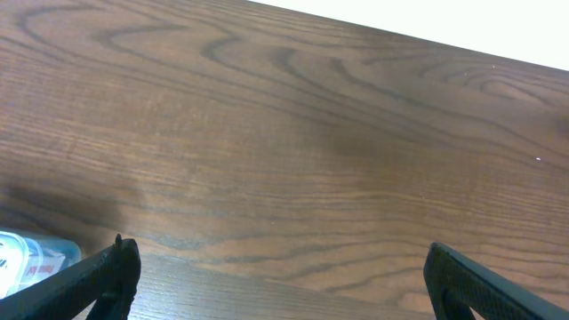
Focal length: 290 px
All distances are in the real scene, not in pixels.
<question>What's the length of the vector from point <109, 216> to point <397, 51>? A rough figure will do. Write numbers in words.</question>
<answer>forty-two centimetres</answer>
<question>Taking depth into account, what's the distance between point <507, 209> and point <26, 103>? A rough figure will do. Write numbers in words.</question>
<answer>fifty-nine centimetres</answer>
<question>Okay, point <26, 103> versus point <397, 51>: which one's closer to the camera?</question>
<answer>point <26, 103></answer>
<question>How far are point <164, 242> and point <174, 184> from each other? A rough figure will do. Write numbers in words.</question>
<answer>six centimetres</answer>
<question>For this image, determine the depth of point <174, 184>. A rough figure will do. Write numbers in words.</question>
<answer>thirty-three centimetres</answer>
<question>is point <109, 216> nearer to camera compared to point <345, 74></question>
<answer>yes</answer>
